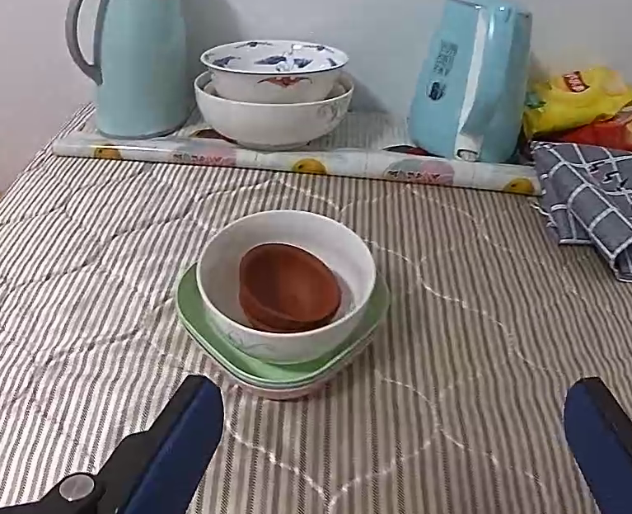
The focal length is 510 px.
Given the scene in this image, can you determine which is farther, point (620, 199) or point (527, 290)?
point (620, 199)

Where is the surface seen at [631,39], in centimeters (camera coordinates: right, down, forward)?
(47.0, -33.7, 61.1)

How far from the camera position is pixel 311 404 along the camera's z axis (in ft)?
1.13

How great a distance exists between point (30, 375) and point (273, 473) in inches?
8.05

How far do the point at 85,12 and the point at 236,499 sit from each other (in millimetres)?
672

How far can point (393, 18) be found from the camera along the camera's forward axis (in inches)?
24.99

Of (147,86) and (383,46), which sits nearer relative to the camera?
(147,86)

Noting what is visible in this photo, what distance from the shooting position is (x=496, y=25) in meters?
0.46

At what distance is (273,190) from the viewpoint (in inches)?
21.36

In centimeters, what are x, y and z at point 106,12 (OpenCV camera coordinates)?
(-25.8, -28.2, 51.6)

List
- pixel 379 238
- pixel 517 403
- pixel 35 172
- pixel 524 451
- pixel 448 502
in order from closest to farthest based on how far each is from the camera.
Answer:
pixel 448 502, pixel 524 451, pixel 517 403, pixel 379 238, pixel 35 172

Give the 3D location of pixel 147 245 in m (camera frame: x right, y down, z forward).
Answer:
(-0.162, -0.010, 0.466)

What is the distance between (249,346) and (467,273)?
23.5 centimetres

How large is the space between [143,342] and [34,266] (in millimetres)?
157

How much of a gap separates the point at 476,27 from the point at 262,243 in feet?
1.13

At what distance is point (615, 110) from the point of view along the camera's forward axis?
0.57 m

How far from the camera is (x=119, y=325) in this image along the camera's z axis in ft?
1.28

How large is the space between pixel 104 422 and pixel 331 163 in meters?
0.36

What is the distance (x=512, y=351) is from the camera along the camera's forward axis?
39.1cm

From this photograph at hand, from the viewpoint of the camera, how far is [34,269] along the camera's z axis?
1.418 ft

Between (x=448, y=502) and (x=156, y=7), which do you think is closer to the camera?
(x=448, y=502)

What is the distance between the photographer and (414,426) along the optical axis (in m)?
0.33

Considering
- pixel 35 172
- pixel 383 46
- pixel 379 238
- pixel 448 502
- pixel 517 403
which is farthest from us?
pixel 383 46
